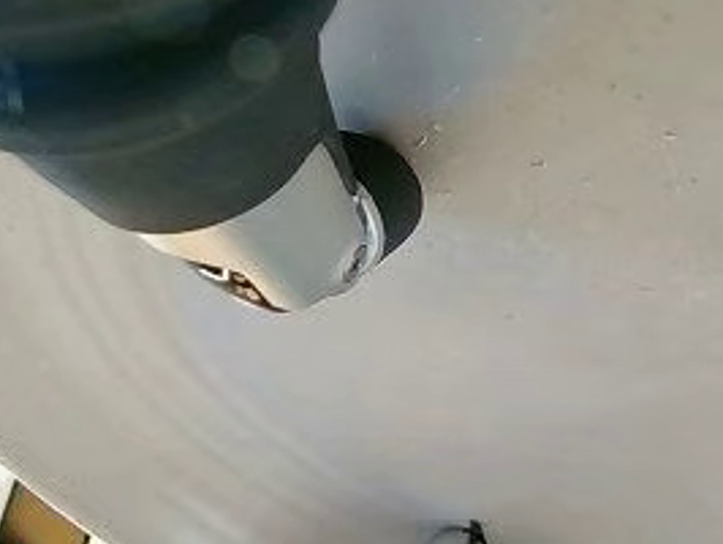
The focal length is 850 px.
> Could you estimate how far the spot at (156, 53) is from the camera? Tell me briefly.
Roughly 0.069 meters from the viewpoint.
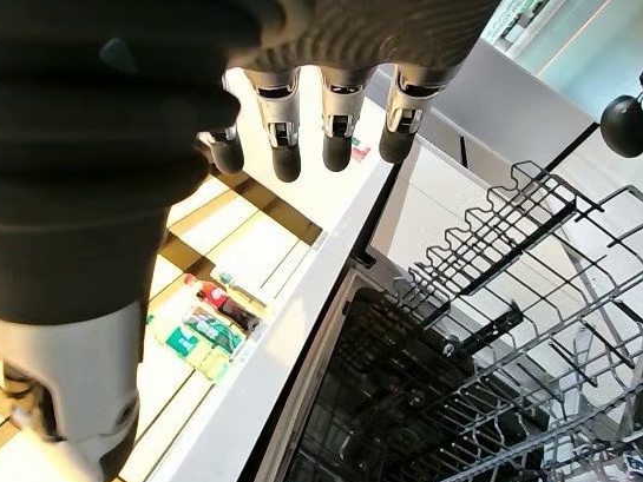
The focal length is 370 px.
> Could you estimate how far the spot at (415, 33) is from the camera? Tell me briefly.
Roughly 0.086 meters from the viewpoint.
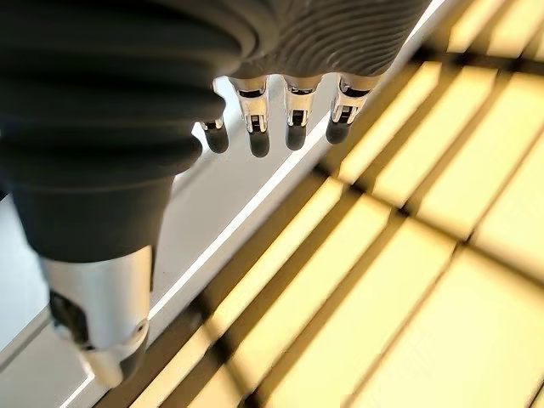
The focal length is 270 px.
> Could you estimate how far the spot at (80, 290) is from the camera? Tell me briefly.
Roughly 0.062 meters from the viewpoint.
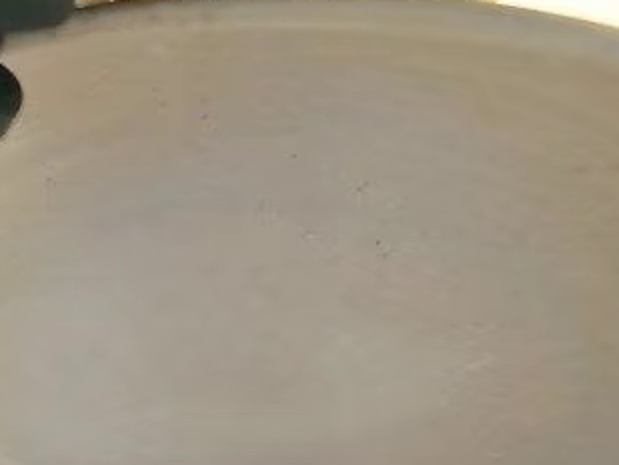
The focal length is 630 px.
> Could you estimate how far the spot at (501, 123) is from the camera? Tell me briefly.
Roughly 0.103 meters from the viewpoint.
